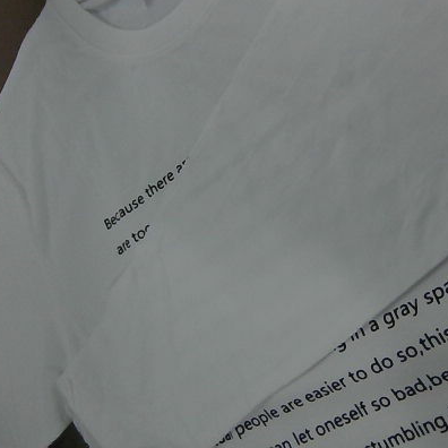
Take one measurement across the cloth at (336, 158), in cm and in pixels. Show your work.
True size ≈ 18.5 cm
Endpoints: (246, 53), (431, 268)
Size in pixels = √((431 − 246)² + (268 − 53)²) = 284 px
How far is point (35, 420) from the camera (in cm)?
45.3
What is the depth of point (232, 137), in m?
0.365
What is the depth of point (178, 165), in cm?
38.7
